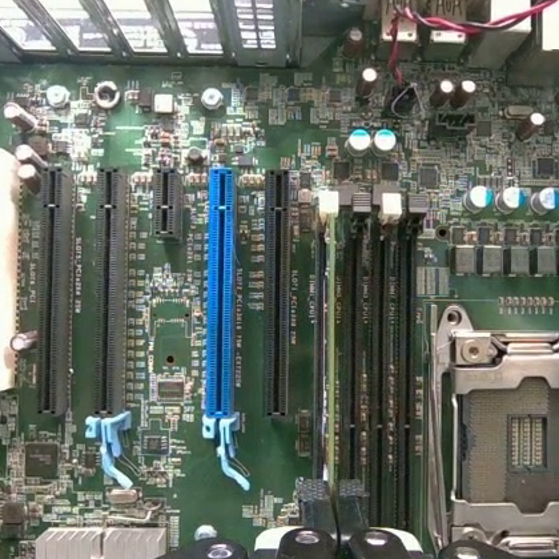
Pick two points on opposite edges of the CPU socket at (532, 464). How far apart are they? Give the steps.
True span ≈ 8.3 cm
Endpoints: (528, 332), (536, 555)
Span in the image = √((536 − 528)² + (555 − 332)²) = 223 px
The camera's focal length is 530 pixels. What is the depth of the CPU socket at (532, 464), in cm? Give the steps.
Distance = focal length × true span / span in the image = 530 × 8.3 / 223 = 19.7 cm
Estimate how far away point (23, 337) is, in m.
0.185
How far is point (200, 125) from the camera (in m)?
0.199
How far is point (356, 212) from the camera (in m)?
0.180
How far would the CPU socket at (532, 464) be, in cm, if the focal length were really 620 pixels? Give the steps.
Distance = focal length × true span / span in the image = 620 × 8.3 / 223 = 23.1 cm
